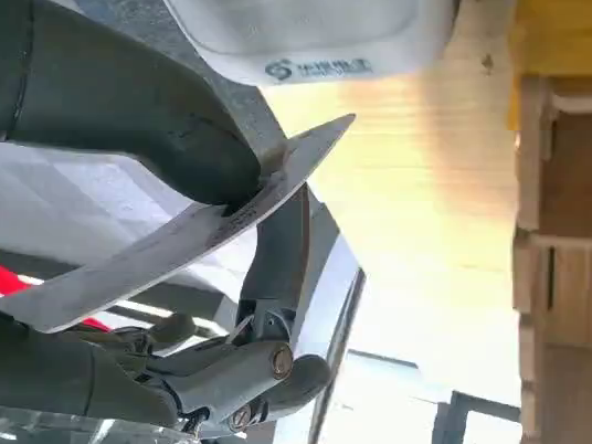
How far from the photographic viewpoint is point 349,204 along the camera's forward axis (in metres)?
0.277

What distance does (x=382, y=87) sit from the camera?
0.197 meters

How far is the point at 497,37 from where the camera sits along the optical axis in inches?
6.53

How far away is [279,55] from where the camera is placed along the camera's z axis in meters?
0.157

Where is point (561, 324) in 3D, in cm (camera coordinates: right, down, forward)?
(9.3, 3.6, 17.7)

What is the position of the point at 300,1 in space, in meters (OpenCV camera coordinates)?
(0.001, -0.062, 0.137)

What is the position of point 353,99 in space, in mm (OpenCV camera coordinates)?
(24, -51, 206)

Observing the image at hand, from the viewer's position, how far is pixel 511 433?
2.962 metres

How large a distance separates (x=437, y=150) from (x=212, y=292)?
2839mm

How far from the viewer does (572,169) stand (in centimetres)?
11.7

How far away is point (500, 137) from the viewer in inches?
8.00

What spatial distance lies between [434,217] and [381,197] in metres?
0.030

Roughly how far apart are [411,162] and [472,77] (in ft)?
0.185

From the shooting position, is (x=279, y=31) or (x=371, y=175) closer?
(x=279, y=31)

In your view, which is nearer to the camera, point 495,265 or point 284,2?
point 284,2

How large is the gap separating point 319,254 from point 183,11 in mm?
1156

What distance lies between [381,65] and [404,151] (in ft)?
0.262

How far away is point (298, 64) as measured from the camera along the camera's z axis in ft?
0.522

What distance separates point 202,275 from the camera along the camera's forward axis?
2.855m

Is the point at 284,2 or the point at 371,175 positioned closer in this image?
the point at 284,2

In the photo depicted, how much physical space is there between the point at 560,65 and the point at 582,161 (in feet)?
0.110
